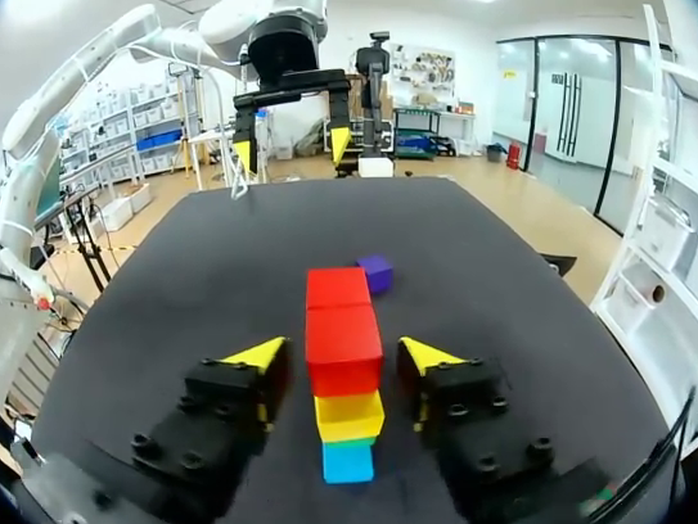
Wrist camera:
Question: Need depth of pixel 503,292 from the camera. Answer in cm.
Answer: 29.7 cm.

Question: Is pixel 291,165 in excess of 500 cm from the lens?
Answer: No.

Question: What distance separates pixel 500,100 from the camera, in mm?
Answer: 3718 mm.

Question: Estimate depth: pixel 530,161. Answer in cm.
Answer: 351.6 cm.

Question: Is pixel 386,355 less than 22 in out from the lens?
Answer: Yes.

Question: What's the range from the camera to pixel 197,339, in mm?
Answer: 240 mm.

